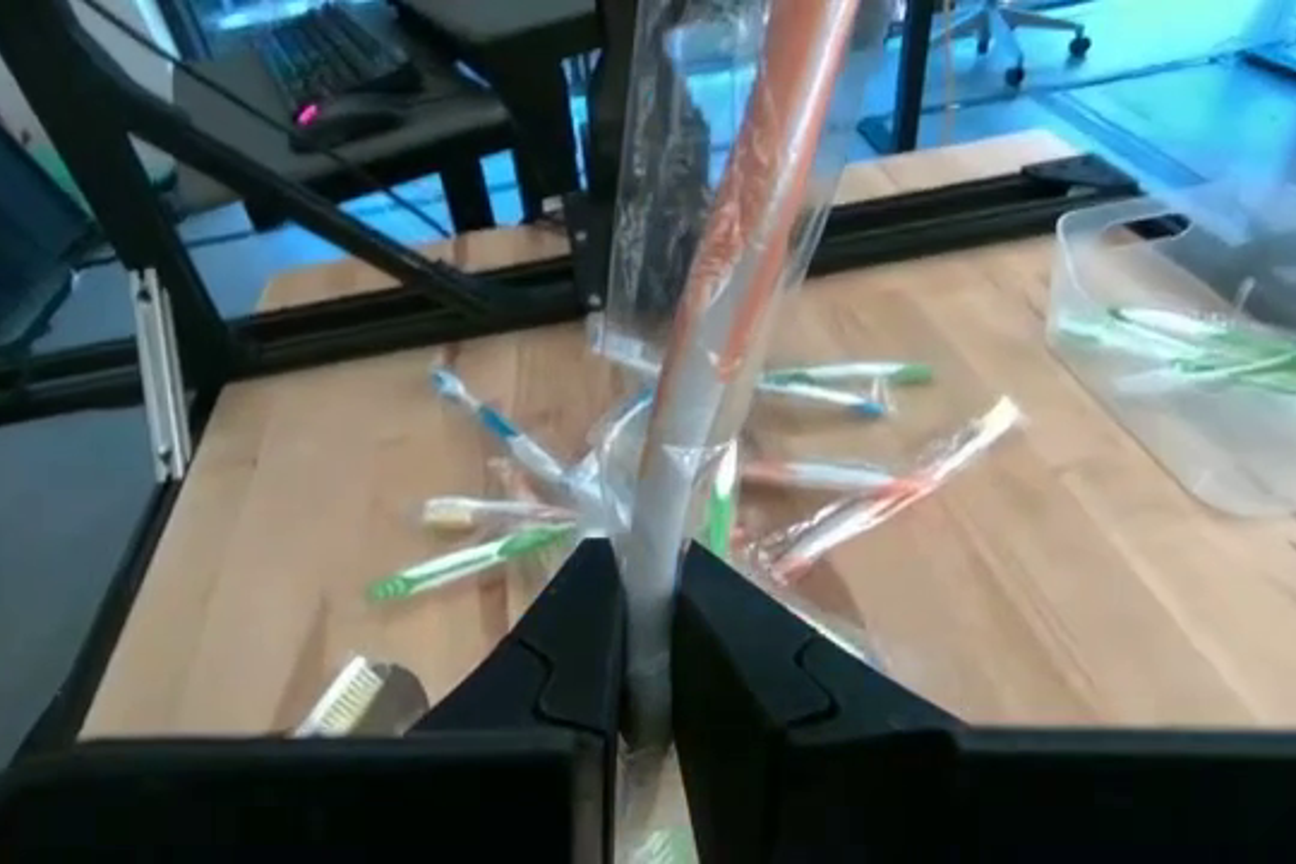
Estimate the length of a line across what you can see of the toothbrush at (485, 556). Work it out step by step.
True size ≈ 12.3 cm
Edge pixels: (368, 596), (575, 526)
Apparent size = √((575 − 368)² + (596 − 526)²) = 219 px
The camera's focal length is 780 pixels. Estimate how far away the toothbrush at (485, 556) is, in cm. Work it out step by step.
Depth = focal length × true size ÷ apparent size = 780 × 12.3 ÷ 219 = 43.8 cm
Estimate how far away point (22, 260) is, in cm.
263.2
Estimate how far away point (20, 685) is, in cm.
148.2
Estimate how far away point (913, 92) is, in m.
2.48
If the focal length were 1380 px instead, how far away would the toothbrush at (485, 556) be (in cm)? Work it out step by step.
Depth = focal length × true size ÷ apparent size = 1380 × 12.3 ÷ 219 = 77.5 cm
